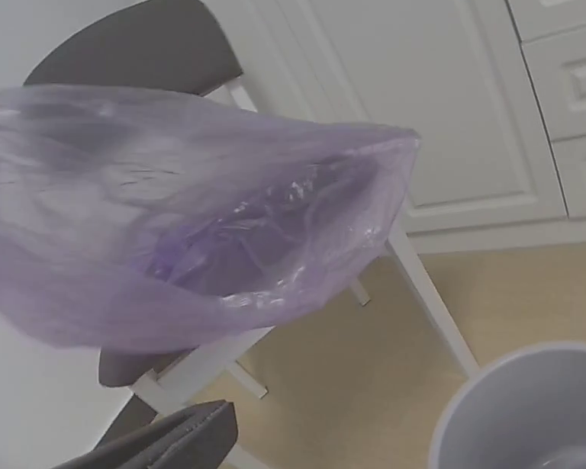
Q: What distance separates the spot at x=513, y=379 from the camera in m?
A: Approximately 0.361 m
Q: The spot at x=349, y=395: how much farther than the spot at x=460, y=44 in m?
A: Approximately 0.202 m
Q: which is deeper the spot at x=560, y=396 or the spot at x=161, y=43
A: The spot at x=161, y=43
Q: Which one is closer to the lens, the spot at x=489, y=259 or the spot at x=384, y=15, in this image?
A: The spot at x=384, y=15
